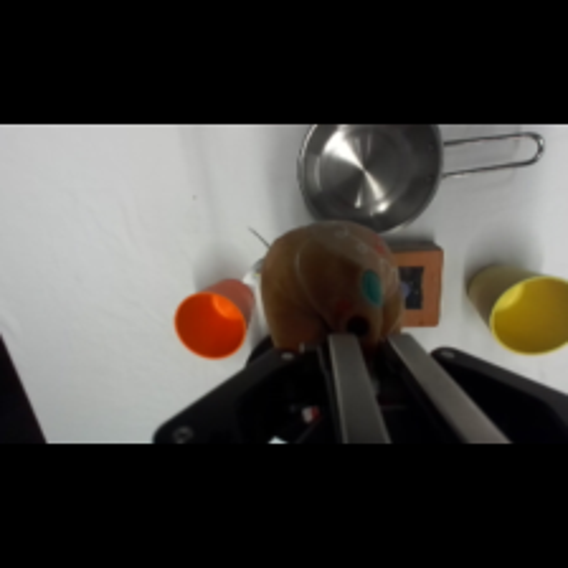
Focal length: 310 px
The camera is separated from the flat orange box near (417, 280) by 324 millimeters.
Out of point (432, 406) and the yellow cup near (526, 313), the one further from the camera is the yellow cup near (526, 313).
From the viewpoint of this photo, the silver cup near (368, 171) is 319 millimeters away.
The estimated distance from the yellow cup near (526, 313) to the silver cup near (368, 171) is 227 millimeters.
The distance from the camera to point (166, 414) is 475 millimeters.
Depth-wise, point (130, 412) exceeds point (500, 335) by 177 millimeters.
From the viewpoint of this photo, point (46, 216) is 399 millimeters away.
